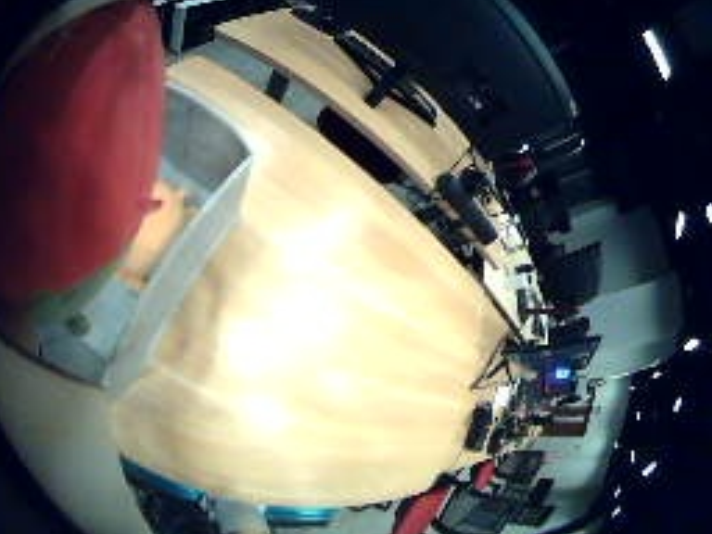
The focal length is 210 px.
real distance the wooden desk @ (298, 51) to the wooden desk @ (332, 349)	28.1 in
